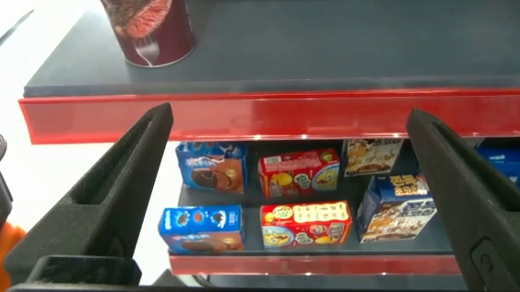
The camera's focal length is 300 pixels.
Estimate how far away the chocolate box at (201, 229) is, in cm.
46.3
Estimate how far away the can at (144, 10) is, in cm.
22.5
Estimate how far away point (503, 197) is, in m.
0.083
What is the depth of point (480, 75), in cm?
23.6
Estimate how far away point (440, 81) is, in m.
0.234
